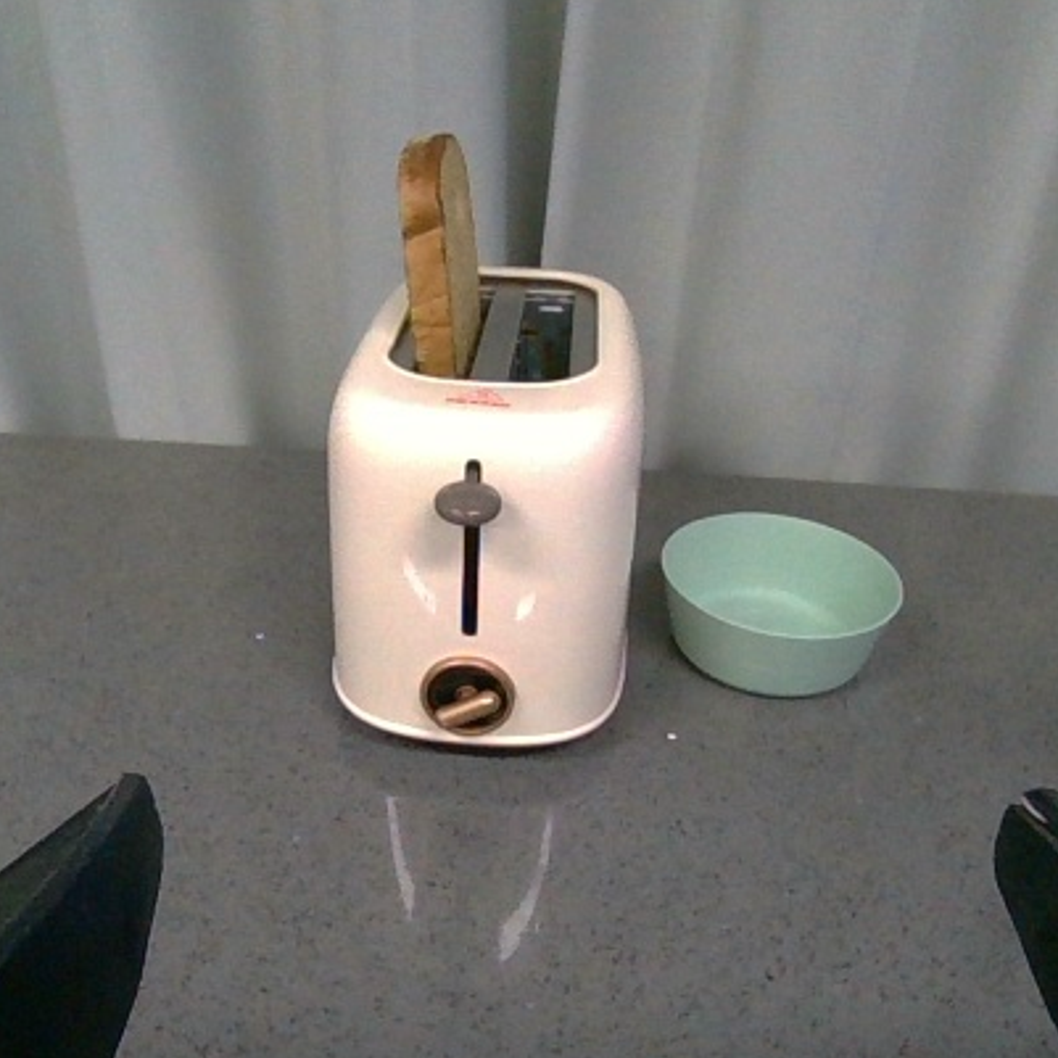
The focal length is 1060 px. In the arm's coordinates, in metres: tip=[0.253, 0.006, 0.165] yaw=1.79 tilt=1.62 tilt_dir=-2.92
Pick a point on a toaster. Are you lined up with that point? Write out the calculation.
Toaster: at (486, 484)
Going straight down, the gripper lands: below the picture
Error right in the picture: about -0.002 m
Error up in the picture: about 0.284 m
Picture right, in the arm's axes = (cos(yaw), sin(yaw)) = (cos(1.79), sin(1.79)) = (-0.217, 0.976)
Picture up, in the arm's axes = (-sin(yaw), cos(yaw)) = (-0.976, -0.217)
Move = error right * picture right + error up * picture up = -0.002 * (-0.217, 0.976) + 0.284 * (-0.976, -0.217) = (-0.277, -0.064) m
Target = tip + move = (0.253, 0.006) + (-0.277, -0.064) = (-0.024, -0.058) m
Distance to move = sqrt((-0.277)^2 + (-0.064)^2) = 0.284 m
Lined up (within 0.02 m)? 0.284 >= 0.02, so no
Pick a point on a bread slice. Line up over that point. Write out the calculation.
Bread slice: at (434, 188)
Going straight down, the gripper lands: below the picture
Error right in the picture: about -0.026 m
Error up in the picture: about 0.371 m
Picture right, in the arm's axes = (cos(yaw), sin(yaw)) = (cos(1.79), sin(1.79)) = (-0.217, 0.976)
Picture up, in the arm's axes = (-sin(yaw), cos(yaw)) = (-0.976, -0.217)
Move = error right * picture right + error up * picture up = -0.026 * (-0.217, 0.976) + 0.371 * (-0.976, -0.217) = (-0.356, -0.106) m
Target = tip + move = (0.253, 0.006) + (-0.356, -0.106) = (-0.103, -0.100) m
Distance to move = sqrt((-0.356)^2 + (-0.106)^2) = 0.371 m
Lined up already (within 0.02 m)? 0.371 >= 0.02, so no
